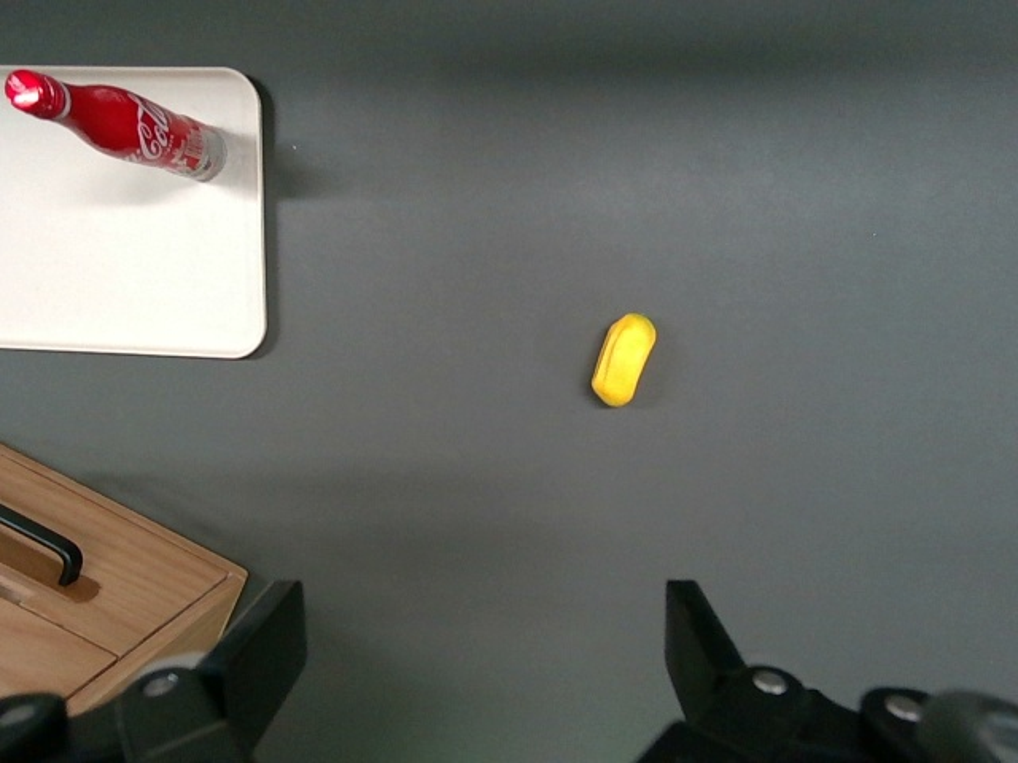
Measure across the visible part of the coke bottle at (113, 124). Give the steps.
True size ≈ 5.0 cm
Edge pixels: (102, 151), (128, 91)
Size in pixels = √((128 − 102)² + (151 − 91)²) = 65 px
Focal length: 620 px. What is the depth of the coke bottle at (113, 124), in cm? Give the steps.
Distance from the camera = focal length × true size / size in pixels = 620 × 5.0 / 65 = 47.7 cm
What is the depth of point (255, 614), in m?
0.12
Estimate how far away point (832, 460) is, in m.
0.58
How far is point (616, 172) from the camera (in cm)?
55.1
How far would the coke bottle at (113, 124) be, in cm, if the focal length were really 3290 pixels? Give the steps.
Distance from the camera = focal length × true size / size in pixels = 3290 × 5.0 / 65 = 253.1 cm
